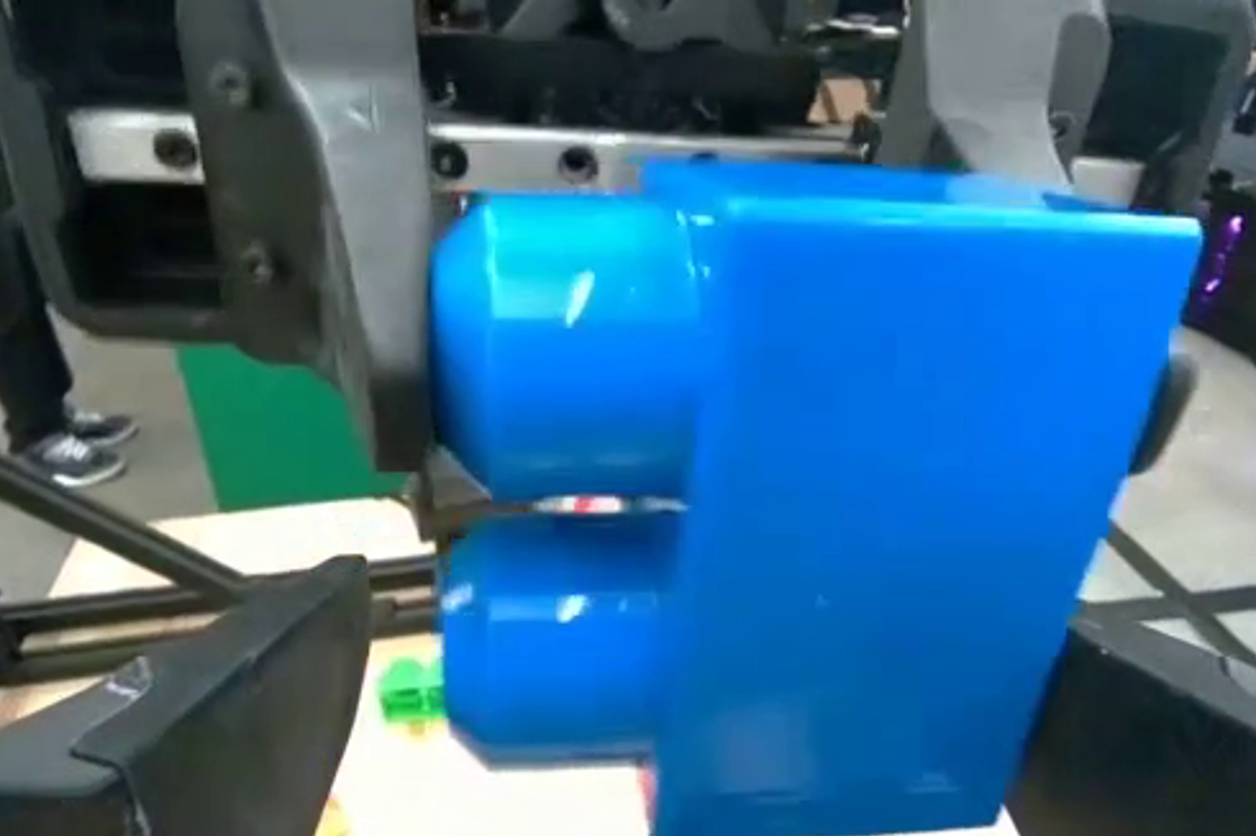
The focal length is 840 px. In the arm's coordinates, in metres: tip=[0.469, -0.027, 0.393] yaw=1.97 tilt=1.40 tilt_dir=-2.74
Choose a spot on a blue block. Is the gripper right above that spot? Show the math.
Blue block: pixel (831, 350)
Where the gripper would land: (672, 596)
Gap right in the picture ≈ 0.008 m
Gap up in the picture ≈ -0.026 m (measured in the arm's xy plane; from this camera angle, the point appears above the landing spot)
Picture right, in the arm's axes = (cos(yaw), sin(yaw)) = (cos(1.97), sin(1.97)) = (-0.389, 0.921)
Picture up, in the arm's axes = (-sin(yaw), cos(yaw)) = (-0.921, -0.389)
Move = gap right × picture right + gap up × picture up = 0.008 × (-0.389, 0.921) + (-0.026) × (-0.921, -0.389) = (0.021, 0.017) m
Goal = tip + move = (0.469, -0.027) + (0.021, 0.017) = (0.490, -0.010) m
Length of the move = √(0.021² + 0.017²) = 0.027 m
Lined up (within 0.02 m)? 0.027 ≥ 0.02, so no
